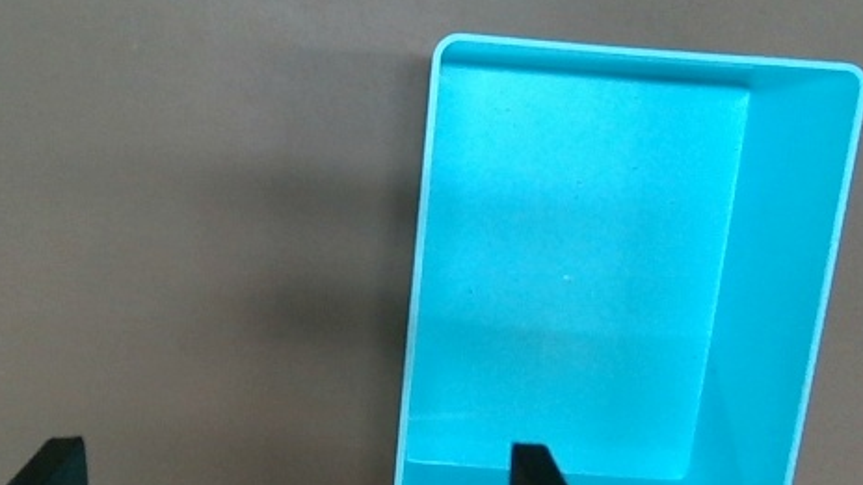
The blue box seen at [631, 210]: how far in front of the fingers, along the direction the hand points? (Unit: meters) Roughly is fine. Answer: 0.34
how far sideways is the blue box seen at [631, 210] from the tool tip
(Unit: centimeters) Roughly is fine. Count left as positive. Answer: -21
